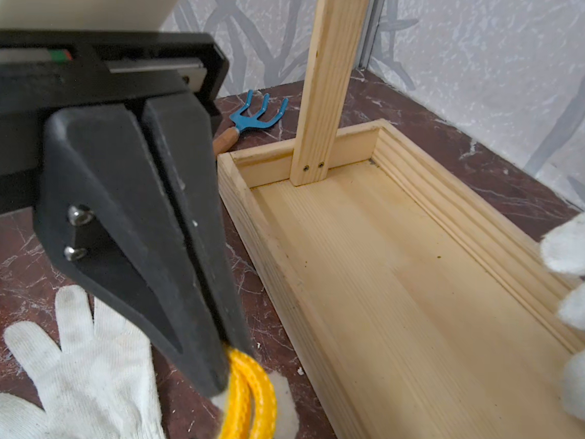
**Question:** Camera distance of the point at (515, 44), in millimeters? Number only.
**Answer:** 567

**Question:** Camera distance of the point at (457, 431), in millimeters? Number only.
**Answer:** 278

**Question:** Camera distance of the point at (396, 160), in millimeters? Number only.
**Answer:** 485

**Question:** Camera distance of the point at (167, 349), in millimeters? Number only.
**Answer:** 102

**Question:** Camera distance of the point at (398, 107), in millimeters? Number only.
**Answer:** 651

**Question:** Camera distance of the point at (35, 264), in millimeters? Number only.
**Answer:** 332

